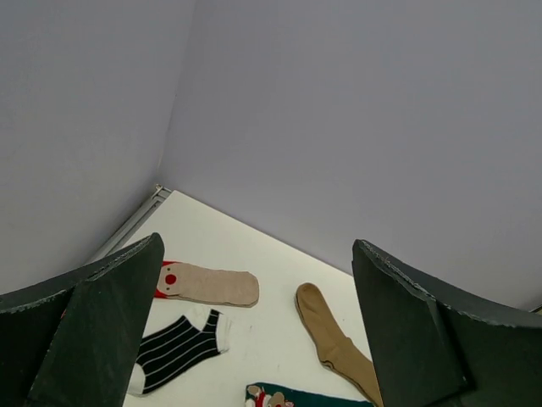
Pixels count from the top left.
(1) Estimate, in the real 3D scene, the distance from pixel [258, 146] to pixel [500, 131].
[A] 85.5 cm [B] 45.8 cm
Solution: [B]
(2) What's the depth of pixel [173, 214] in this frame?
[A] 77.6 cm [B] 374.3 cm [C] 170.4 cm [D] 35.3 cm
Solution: [A]
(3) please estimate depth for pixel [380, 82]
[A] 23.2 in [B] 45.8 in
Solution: [A]
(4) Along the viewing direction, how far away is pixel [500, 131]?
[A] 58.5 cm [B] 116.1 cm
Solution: [A]
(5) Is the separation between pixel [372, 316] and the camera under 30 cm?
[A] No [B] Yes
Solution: [B]
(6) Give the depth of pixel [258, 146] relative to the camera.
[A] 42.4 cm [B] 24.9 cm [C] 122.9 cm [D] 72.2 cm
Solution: [D]
